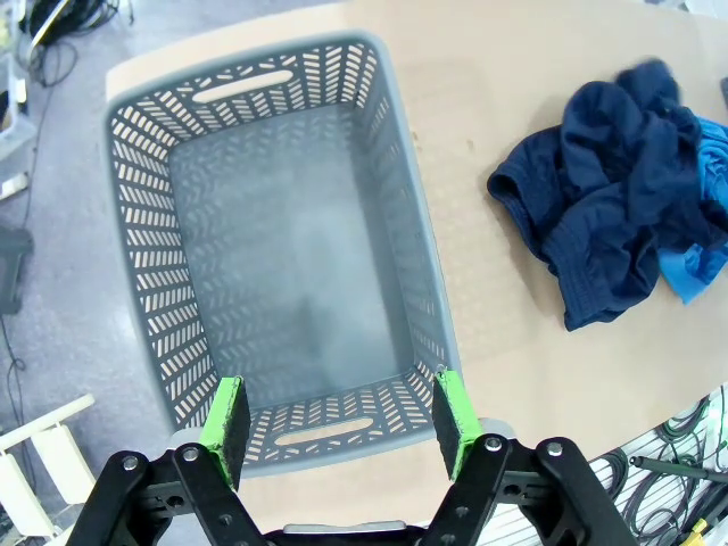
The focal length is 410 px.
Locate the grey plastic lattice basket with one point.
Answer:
[414, 251]

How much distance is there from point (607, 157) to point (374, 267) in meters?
0.26

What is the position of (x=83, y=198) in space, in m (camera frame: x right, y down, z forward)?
(-0.977, -0.263, 1.188)

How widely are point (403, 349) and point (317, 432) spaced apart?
118 mm

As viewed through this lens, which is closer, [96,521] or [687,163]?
[96,521]

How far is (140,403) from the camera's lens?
1243 mm

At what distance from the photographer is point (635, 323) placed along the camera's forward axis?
1.403 ft

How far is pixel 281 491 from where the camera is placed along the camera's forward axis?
409mm

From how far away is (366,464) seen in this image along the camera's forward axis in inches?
16.32

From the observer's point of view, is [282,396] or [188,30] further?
[188,30]

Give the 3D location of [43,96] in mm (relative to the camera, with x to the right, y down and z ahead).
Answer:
(-1253, -696, 1148)

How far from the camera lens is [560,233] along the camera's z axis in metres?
0.35

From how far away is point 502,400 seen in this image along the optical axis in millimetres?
420

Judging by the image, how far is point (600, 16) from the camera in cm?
39.9

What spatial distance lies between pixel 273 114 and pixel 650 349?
0.52 m

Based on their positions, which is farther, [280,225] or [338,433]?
[280,225]

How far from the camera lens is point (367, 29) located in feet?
1.25

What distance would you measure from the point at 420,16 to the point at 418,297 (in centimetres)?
30.4
